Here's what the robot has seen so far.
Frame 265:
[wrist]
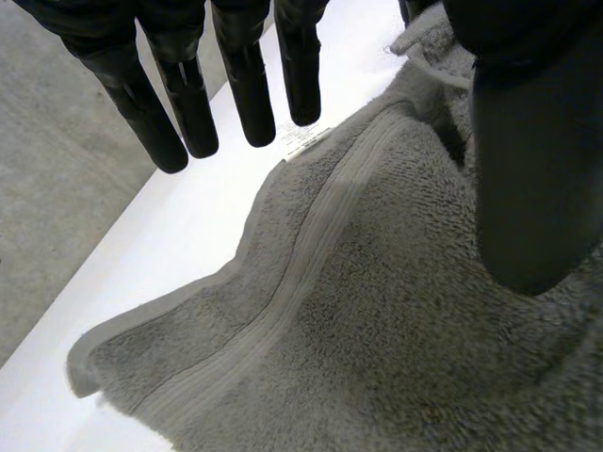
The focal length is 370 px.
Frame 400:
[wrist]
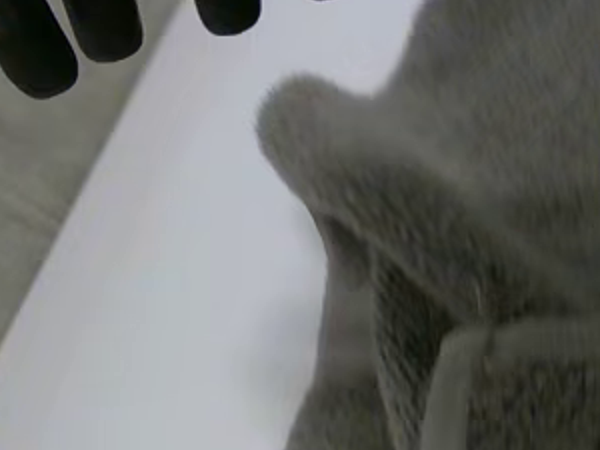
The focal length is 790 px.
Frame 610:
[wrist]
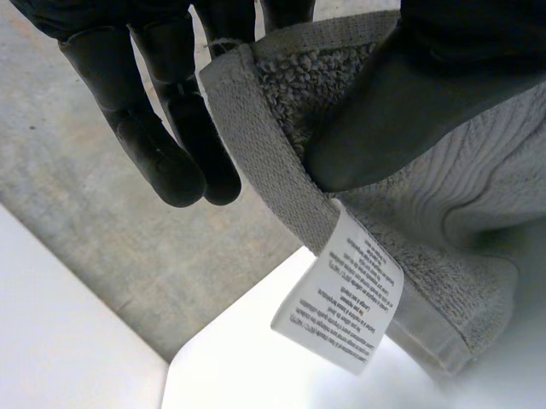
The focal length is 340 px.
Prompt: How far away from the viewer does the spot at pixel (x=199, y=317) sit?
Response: 65.7 cm

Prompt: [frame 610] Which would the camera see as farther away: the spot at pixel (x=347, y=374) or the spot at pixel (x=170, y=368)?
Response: the spot at pixel (x=170, y=368)

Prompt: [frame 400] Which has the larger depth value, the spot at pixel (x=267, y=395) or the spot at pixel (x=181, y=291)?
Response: the spot at pixel (x=181, y=291)

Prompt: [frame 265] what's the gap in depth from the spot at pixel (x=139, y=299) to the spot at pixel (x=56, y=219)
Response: 19.3 cm

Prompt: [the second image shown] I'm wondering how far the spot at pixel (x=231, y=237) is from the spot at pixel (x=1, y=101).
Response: 30.3 cm

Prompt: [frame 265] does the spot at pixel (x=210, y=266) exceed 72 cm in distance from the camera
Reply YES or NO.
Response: NO

